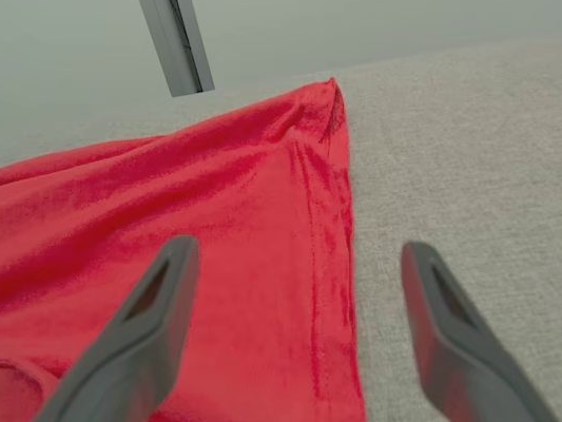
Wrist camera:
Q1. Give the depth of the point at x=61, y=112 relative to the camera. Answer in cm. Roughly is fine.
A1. 75cm

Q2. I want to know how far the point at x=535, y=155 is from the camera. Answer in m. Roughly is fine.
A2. 0.26m

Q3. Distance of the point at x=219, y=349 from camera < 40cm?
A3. yes

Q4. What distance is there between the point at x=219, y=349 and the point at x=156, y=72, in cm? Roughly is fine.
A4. 60cm

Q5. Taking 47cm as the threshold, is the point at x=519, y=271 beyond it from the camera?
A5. no

